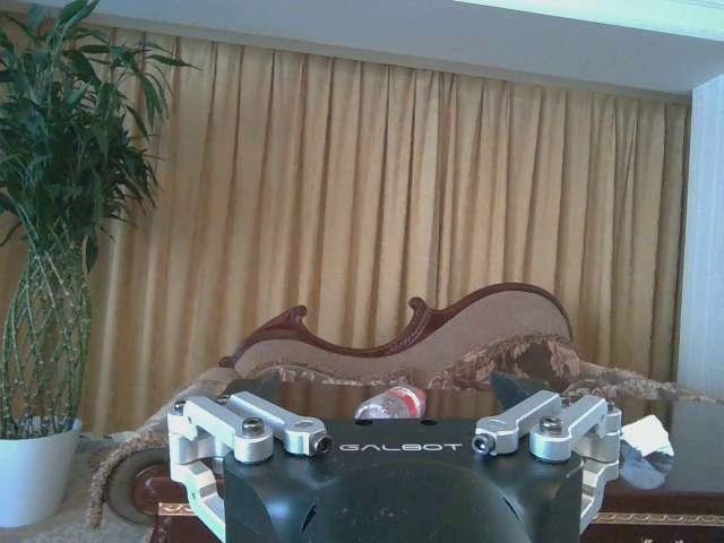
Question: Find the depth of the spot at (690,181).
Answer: Approximately 2.45 m.

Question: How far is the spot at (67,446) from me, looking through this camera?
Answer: Approximately 1.82 m.

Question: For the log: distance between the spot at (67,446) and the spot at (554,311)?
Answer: Approximately 2.26 m.

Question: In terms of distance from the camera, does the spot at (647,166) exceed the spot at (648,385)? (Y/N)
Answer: Y.

